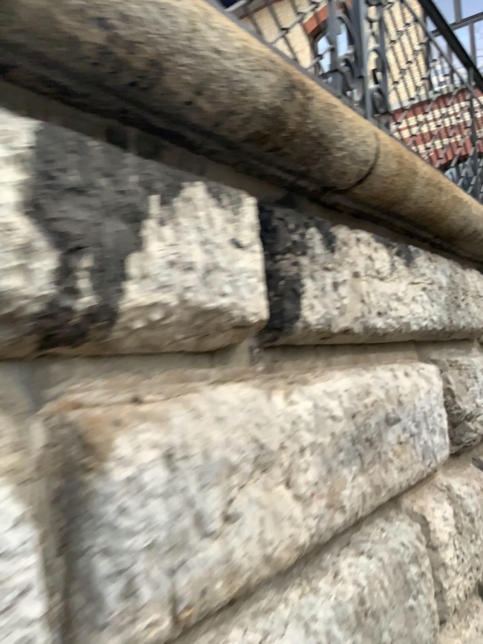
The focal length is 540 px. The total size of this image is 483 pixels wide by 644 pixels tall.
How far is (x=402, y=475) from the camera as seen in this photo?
1.56m

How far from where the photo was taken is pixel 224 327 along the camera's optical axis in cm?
102

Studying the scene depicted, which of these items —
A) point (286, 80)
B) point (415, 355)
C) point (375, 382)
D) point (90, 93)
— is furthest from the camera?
point (415, 355)

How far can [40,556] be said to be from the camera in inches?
25.4

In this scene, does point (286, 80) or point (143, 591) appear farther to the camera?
point (286, 80)

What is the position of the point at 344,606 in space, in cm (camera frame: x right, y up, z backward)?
(22, -61, -113)

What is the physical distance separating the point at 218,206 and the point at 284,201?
0.44 metres

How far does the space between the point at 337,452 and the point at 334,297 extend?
1.27ft

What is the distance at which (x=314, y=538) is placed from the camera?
1114mm

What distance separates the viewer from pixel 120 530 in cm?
75

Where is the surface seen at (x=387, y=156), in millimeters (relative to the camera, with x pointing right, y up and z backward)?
(405, 438, -1487)

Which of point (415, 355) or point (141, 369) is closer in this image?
point (141, 369)

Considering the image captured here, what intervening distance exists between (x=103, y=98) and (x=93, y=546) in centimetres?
68

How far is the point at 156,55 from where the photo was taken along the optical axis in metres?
0.80

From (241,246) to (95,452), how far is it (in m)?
0.50

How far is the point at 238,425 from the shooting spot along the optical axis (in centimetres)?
98

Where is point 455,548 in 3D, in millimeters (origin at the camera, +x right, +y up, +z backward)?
(700, -760, -1756)

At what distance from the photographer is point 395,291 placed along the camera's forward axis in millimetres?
1675

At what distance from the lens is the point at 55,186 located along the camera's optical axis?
0.73 m

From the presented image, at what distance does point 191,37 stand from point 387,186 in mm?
889

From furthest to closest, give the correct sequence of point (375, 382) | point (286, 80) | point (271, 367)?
point (375, 382) > point (271, 367) > point (286, 80)

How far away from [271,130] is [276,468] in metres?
0.67

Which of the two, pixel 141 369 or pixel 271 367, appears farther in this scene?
pixel 271 367
